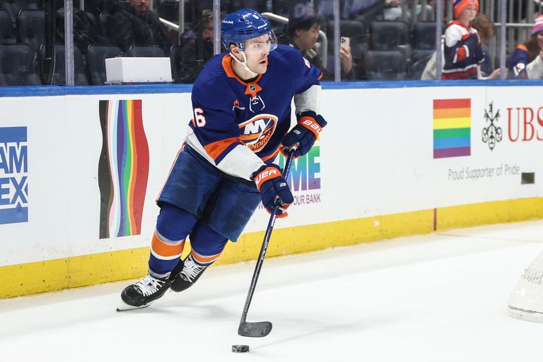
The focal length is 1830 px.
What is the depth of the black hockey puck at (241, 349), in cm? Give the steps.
Endpoints: (231, 348), (249, 348)
Physical size ≈ 5.9 cm
Size in the image = 249 − 231 = 18 px
Distance = focal length × physical size ÷ size in the image = 1830 × 5.9 ÷ 18 = 599.8 cm
